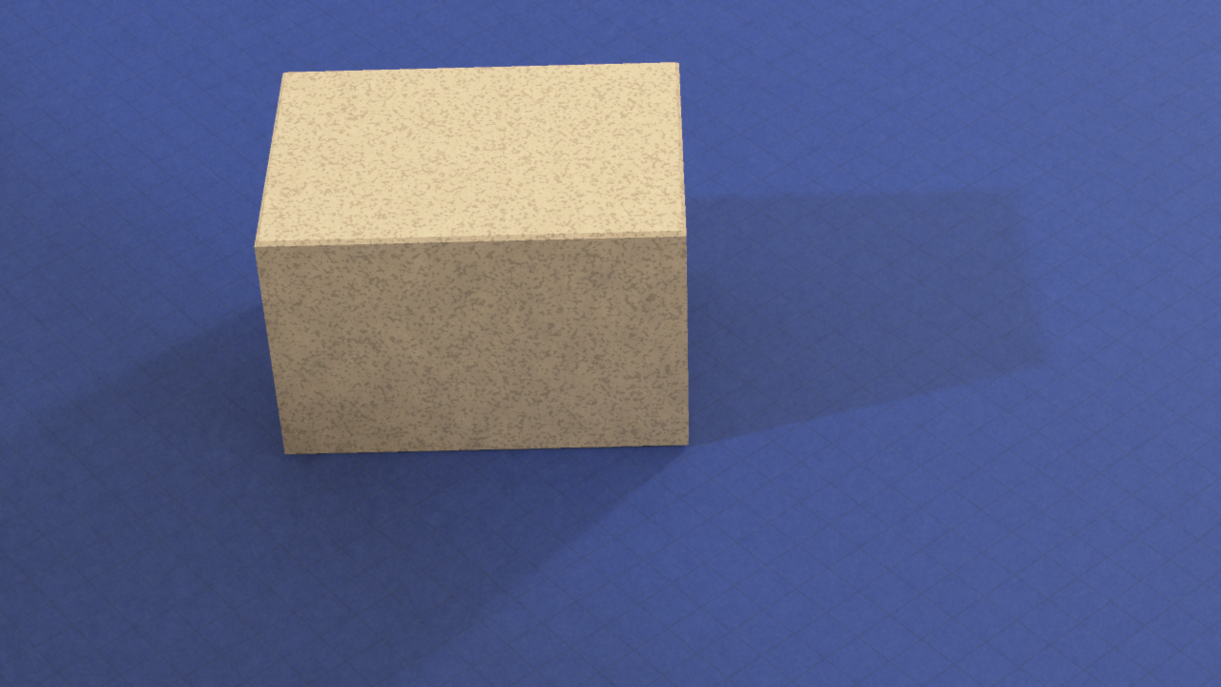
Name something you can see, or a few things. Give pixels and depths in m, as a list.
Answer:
- box [477,259]: 0.502 m

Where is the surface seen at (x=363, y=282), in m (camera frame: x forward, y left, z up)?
(0.506, 0.048, 0.012)

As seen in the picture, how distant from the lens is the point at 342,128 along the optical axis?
528 millimetres

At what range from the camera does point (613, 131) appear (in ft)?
1.722

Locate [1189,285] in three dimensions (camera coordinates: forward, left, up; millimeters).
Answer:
(570, -128, 13)

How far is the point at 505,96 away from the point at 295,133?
0.145 feet

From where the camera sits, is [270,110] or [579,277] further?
[270,110]

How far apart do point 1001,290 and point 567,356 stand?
11.0cm

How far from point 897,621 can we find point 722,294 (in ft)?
0.345

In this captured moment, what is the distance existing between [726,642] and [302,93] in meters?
0.147

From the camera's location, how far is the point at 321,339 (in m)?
0.515

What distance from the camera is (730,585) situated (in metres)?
0.504

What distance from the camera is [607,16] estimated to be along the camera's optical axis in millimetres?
660

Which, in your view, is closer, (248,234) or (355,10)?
(248,234)

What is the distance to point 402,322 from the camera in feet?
1.681

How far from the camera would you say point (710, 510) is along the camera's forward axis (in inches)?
20.46

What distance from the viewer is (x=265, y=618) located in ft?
1.641

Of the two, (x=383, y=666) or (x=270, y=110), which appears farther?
(x=270, y=110)
